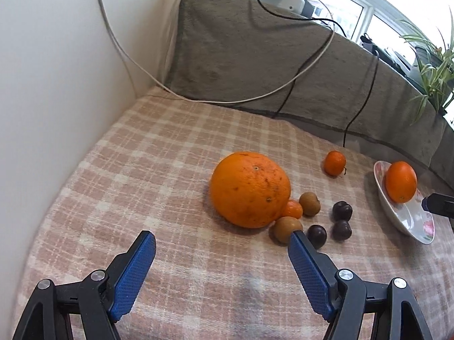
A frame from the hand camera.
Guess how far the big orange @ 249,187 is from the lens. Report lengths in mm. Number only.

163

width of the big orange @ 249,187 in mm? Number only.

69

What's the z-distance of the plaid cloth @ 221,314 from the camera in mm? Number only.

131

